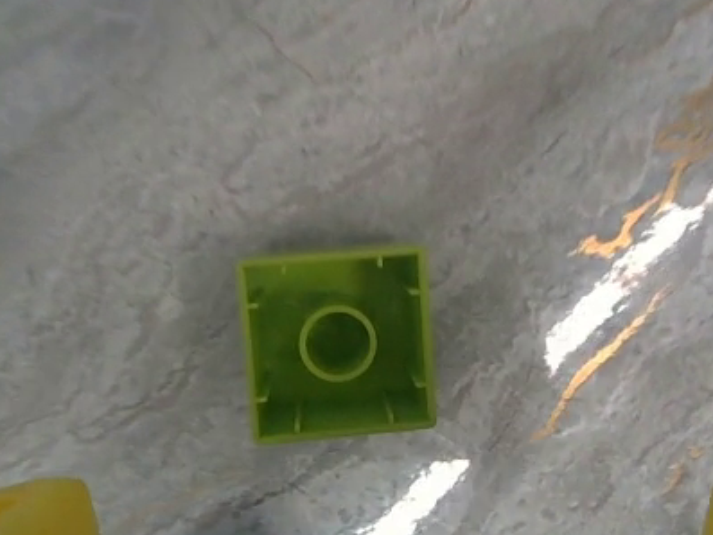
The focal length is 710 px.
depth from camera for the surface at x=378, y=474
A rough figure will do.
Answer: roughly 6 inches
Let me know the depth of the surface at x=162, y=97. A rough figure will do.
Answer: roughly 5 inches
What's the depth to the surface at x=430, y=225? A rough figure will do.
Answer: roughly 6 inches
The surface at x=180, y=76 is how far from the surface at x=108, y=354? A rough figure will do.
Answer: roughly 2 inches
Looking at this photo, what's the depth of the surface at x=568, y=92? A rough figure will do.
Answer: roughly 6 inches
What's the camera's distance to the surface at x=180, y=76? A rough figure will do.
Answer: roughly 5 inches
